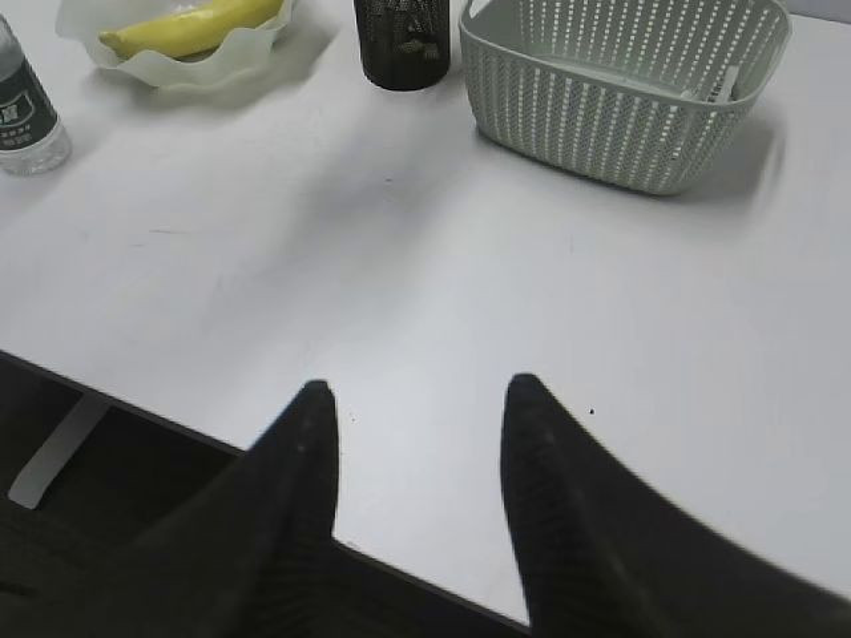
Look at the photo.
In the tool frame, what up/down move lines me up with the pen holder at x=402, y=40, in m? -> The gripper should go 0.042 m up.
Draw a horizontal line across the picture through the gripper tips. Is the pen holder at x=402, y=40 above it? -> Yes.
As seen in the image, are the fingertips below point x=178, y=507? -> No.
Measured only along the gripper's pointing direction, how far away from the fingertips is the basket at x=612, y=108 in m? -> 0.311 m more.
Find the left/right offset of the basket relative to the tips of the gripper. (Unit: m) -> It comes to 0.123 m right.
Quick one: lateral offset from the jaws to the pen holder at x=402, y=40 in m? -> Approximately 0.007 m left.
